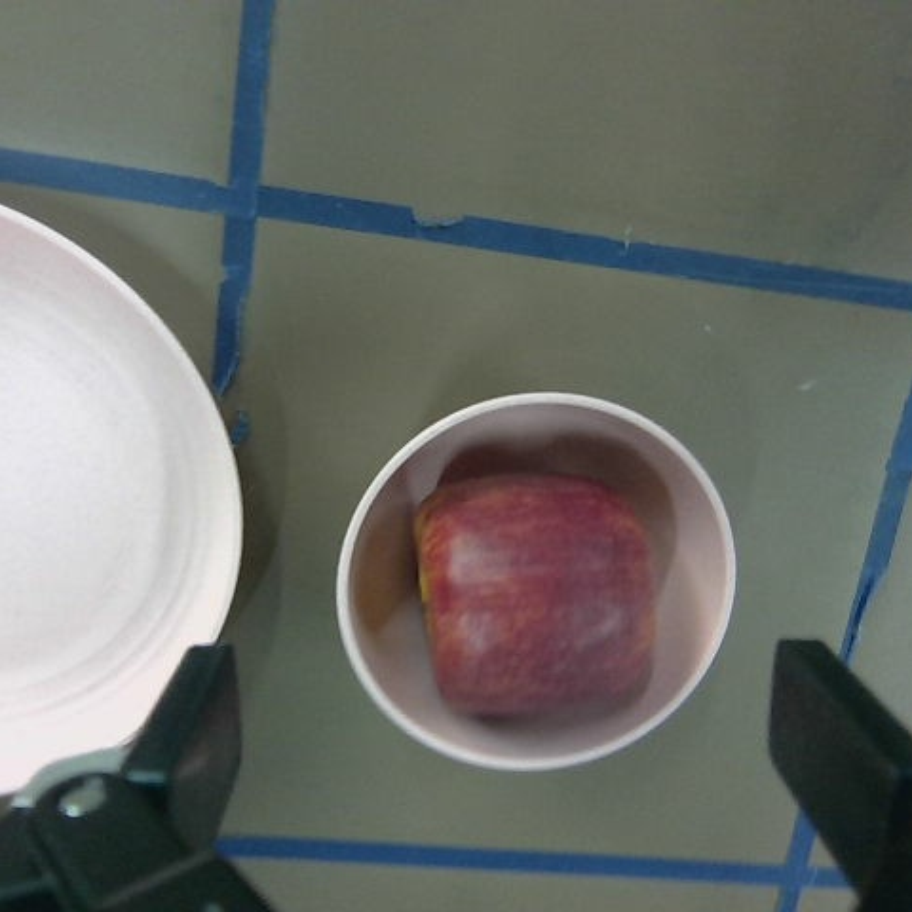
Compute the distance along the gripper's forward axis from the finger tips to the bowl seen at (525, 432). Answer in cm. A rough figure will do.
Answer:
13
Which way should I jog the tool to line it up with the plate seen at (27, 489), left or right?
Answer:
left
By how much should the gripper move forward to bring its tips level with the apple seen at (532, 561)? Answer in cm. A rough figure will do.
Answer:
9
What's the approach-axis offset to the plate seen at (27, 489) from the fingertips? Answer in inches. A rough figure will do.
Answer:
5
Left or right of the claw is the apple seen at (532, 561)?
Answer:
right
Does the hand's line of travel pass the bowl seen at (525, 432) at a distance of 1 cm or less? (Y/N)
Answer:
N
